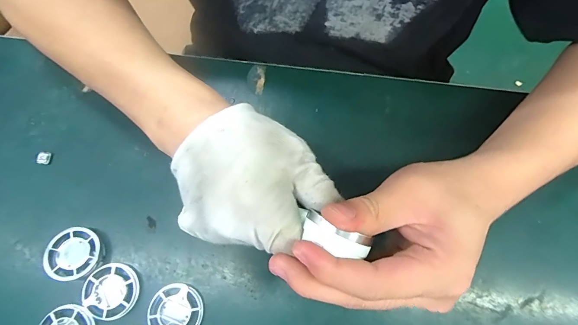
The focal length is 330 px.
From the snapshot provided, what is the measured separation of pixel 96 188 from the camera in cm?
27.7

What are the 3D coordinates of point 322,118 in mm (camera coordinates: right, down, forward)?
(30, -40, 298)

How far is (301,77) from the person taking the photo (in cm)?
31.3

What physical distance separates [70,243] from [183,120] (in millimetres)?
143

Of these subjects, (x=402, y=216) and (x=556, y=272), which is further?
(x=556, y=272)

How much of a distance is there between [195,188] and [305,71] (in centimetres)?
16.7

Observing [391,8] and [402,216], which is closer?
[402,216]

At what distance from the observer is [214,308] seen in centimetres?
25.7

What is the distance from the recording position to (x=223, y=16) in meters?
0.442

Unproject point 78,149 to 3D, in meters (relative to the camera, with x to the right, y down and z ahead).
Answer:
(-0.180, -0.011, 0.286)

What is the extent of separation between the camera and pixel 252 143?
0.192m

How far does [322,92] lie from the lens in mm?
307

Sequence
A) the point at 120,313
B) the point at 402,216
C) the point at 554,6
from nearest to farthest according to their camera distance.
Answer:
the point at 402,216 → the point at 120,313 → the point at 554,6

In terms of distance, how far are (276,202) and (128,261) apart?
153 millimetres

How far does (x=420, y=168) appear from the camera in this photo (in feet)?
0.668

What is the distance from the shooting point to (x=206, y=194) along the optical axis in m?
0.193

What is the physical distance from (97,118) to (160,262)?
5.58 inches

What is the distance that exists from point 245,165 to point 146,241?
0.138 metres

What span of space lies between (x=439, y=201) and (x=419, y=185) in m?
0.013

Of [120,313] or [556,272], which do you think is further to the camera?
[556,272]

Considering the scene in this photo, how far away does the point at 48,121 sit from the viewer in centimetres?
29.3

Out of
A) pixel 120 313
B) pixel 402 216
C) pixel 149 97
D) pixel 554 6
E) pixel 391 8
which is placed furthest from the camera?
pixel 391 8

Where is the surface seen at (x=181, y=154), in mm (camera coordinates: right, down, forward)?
(-67, -5, 209)
